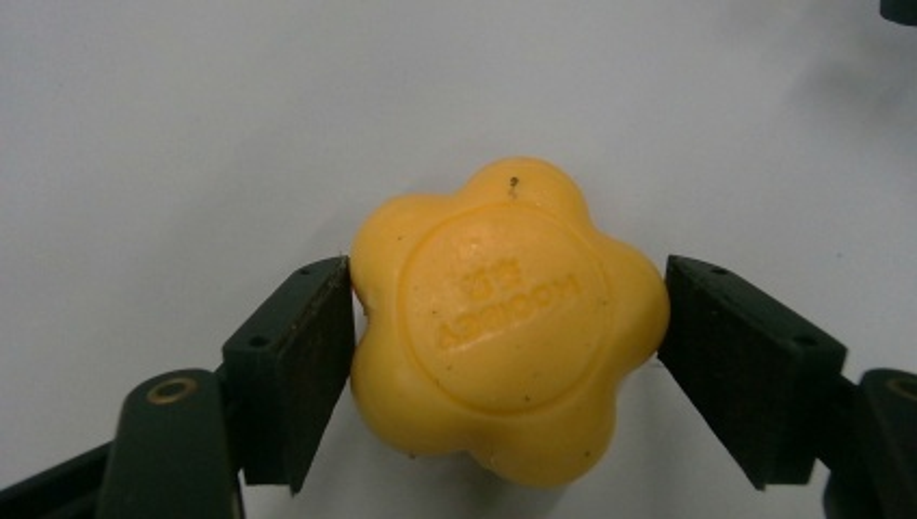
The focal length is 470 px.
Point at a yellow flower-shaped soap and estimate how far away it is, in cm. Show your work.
Pixel: (513, 301)
Edge pixels: (353, 273), (649, 354)
Span in pixels = √((649 − 353)² + (354 − 273)²) = 307 px
True span ≈ 5.7 cm
Depth = focal length × true span ÷ span in pixels = 470 × 5.7 ÷ 307 = 8.7 cm
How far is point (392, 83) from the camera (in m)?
0.135
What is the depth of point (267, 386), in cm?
6.3
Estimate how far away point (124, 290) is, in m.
0.120
